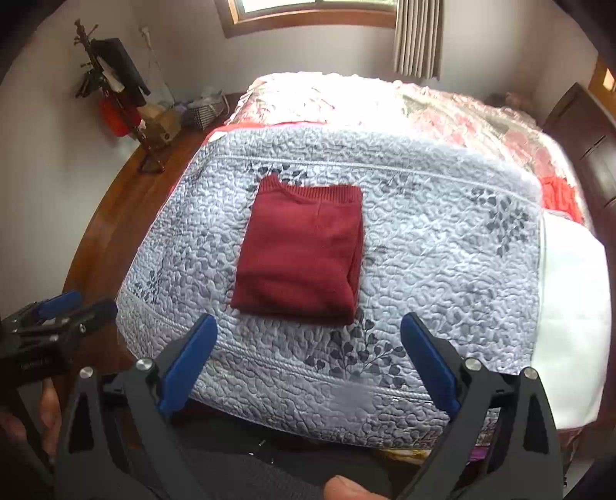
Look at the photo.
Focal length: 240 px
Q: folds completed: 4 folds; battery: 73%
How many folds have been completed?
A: 4 folds
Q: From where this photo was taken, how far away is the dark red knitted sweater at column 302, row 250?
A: Approx. 44.9 cm
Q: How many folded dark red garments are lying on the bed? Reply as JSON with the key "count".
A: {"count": 1}
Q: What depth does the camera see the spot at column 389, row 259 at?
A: Approx. 46.2 cm
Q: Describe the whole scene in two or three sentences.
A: A bedroom is seen from above, with a large bed covered by a grey quilted cover and a floral one behind it. A folded dark red knitted garment lies on the bed, and open black and blue grippers reach in from the near edge. A window with a wooden frame is on the far wall, and a stand with things hanging on it is in the corner.
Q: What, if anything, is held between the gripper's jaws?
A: The gripper isn't holding anything.
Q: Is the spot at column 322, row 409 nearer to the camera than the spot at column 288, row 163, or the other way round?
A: The spot at column 322, row 409
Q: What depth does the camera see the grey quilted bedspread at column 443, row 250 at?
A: Approx. 44.7 cm
